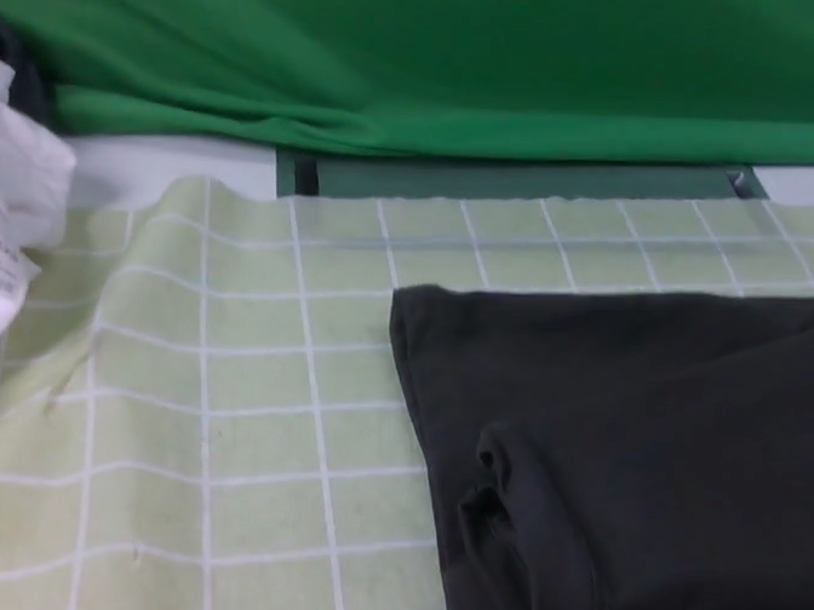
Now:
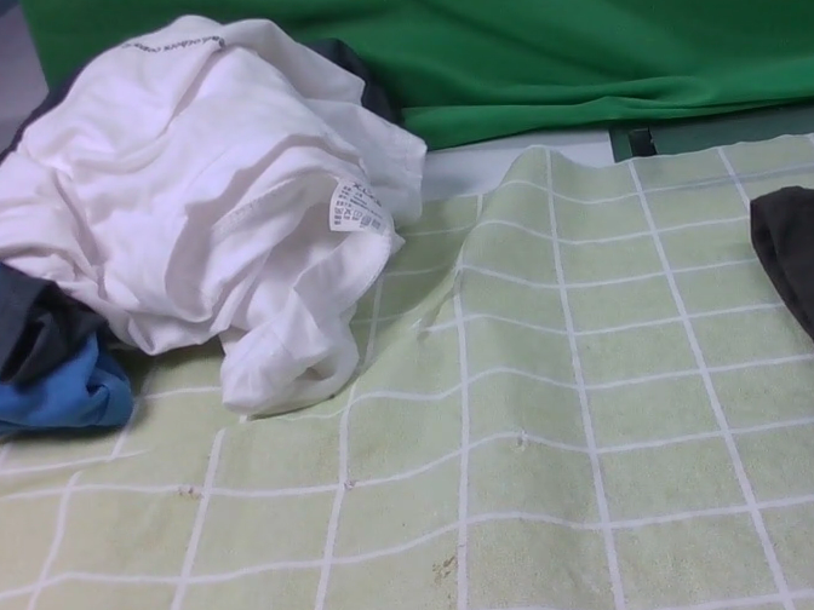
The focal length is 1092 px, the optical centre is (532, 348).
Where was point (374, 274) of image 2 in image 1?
[3, 325]
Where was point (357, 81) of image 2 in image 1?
[6, 70]
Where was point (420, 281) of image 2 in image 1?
[54, 319]
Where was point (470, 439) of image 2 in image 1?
[86, 545]
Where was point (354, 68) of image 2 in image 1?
[4, 46]
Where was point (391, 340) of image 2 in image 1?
[15, 399]
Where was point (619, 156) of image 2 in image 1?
[282, 189]
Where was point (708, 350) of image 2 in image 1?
[331, 451]
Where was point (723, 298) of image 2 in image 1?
[355, 389]
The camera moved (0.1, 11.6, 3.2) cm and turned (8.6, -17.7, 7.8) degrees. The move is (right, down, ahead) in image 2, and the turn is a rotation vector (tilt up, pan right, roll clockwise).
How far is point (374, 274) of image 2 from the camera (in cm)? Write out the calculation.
Match in image 1: (3, 325)
Lens distortion: small
With the camera's turn undone = (3, 325) rotated by (-8.6, 17.7, -7.8) degrees = (384, 530)
Disparity in y = 530 − 274 = 256 px
Pixels from centre = 530 − 348 = 182 px
Depth = (focal length × move down − pixels from centre × move ahead) / disparity = (1092 × 11.6 − 182 × 3.2) / 256 = (12667.2 − 582.4) / 256 = 12084.8 / 256 = 47.2 cm
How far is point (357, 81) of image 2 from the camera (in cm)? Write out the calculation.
Match in image 1: (6, 70)
Lens distortion: small
With the camera's turn undone = (6, 70) rotated by (-8.6, 17.7, -7.8) degrees = (366, 301)
Disparity in y = 301 − 81 = 220 px
Pixels from centre = 301 − 348 = -47 px
Depth = (focal length × move down − pixels from centre × move ahead) / disparity = (1092 × 11.6 − (-47) × 3.2) / 220 = (12667.2 − (-150.4)) / 220 = 12817.6 / 220 = 58.3 cm
